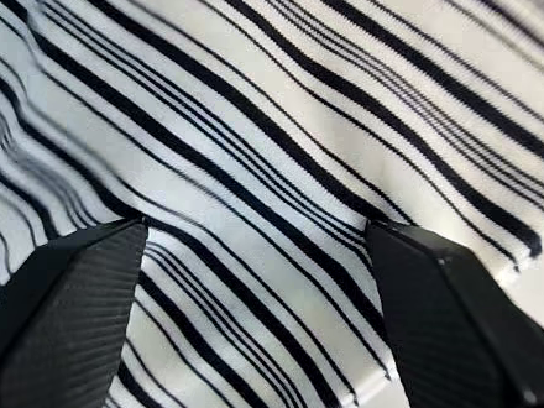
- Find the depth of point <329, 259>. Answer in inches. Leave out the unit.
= 4.1
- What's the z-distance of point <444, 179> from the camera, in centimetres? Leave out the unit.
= 9.6
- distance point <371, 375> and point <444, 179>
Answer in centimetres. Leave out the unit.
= 5.6
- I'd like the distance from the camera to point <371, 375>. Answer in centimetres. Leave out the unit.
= 10.2
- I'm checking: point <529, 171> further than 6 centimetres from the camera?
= yes
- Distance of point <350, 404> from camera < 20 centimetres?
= yes
